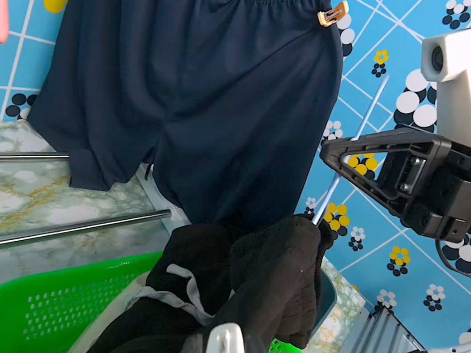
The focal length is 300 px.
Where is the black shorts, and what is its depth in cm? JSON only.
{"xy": [192, 81], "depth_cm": 45.2}
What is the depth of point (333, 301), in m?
0.610
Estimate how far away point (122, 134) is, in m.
0.547
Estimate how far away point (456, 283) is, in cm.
70.0
